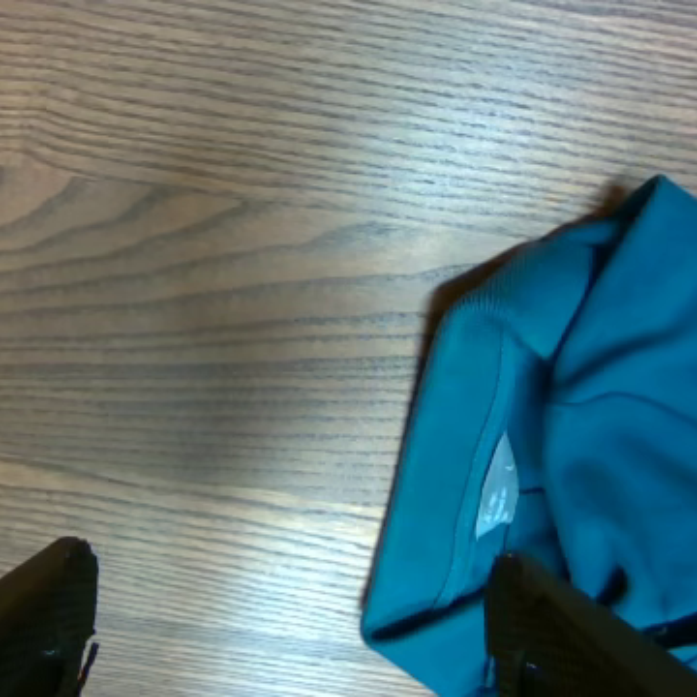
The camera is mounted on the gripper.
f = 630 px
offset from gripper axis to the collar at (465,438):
right 6.7 centimeters, down 6.9 centimeters
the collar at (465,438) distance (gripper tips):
16.9 centimeters
